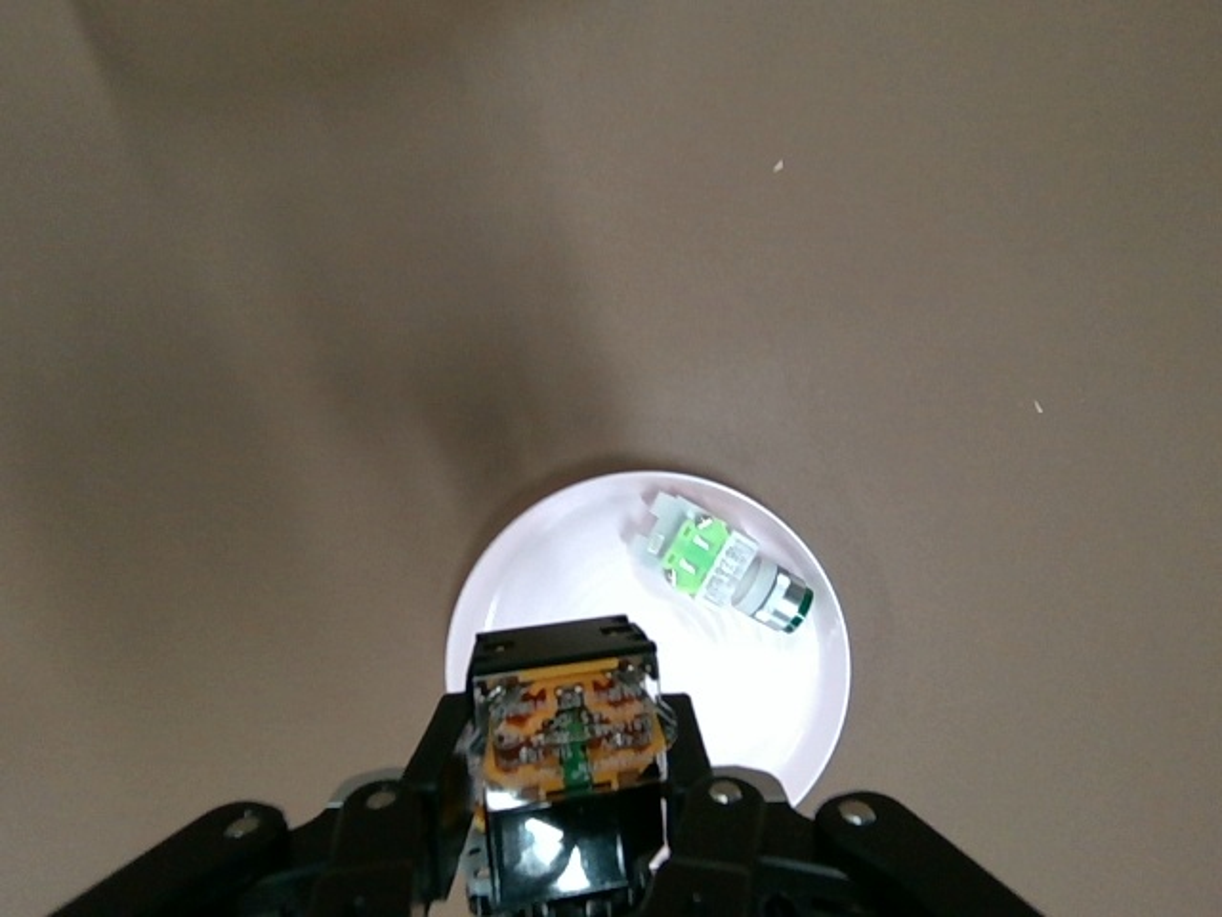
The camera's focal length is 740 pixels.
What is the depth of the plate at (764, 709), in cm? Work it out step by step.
Actual size: about 17.8 cm
Opposite edges: (482, 554), (850, 674)
Size in pixels = sqrt((850 - 482)^2 + (674 - 554)^2) = 387 px
Depth = focal length * actual size / size in pixels = 740 * 17.8 / 387 = 34.0 cm
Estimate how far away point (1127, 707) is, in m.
0.35
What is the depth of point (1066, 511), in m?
0.35
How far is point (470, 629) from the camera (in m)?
0.34
